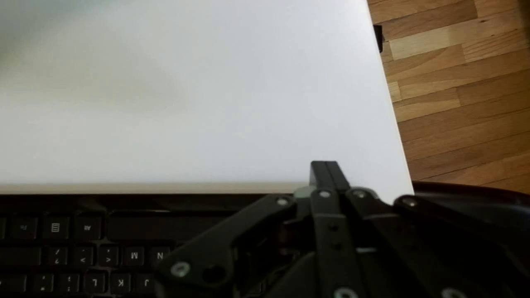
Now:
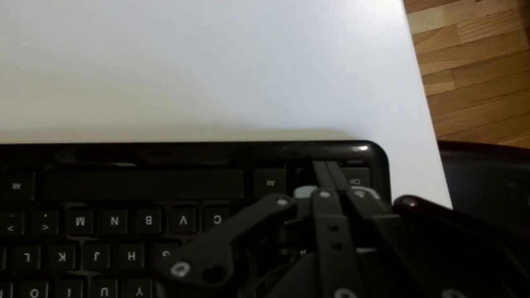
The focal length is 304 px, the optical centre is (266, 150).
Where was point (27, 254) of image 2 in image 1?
[93, 281]
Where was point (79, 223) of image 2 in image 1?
[132, 258]
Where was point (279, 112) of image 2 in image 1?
[285, 170]
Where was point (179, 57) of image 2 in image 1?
[207, 126]
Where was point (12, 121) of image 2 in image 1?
[79, 175]
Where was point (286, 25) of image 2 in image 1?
[291, 101]
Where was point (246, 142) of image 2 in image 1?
[259, 195]
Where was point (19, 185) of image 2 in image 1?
[87, 228]
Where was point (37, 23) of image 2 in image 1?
[98, 100]
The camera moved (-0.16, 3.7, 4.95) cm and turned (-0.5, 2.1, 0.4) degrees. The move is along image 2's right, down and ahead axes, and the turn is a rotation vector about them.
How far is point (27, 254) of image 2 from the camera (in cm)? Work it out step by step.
Match in image 1: (93, 281)
Lens distortion: small
With the camera's turn undone = (93, 281) rotated by (0.5, -2.1, -0.4) degrees = (80, 282)
Disparity in x = 80 - 27 = 53 px
Pixels from centre = 80 - 266 = -186 px
Depth = (focal length * move right - pixels from centre * move ahead) / disparity = (304 * (-0.16) - (-186) * 4.95) / 53 = (-48.64 - (-920.7)) / 53 = 872.06 / 53 = 16.5 cm
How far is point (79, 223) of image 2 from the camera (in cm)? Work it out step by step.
Match in image 1: (132, 258)
Lens distortion: small
With the camera's turn undone = (132, 258) rotated by (0.5, -2.1, -0.4) degrees = (120, 258)
Disparity in x = 120 - 79 = 41 px
Pixels from centre = 120 - 266 = -146 px
Depth = (focal length * move right - pixels from centre * move ahead) / disparity = (304 * (-0.16) - (-146) * 4.95) / 41 = (-48.64 - (-722.7)) / 41 = 674.06 / 41 = 16.4 cm
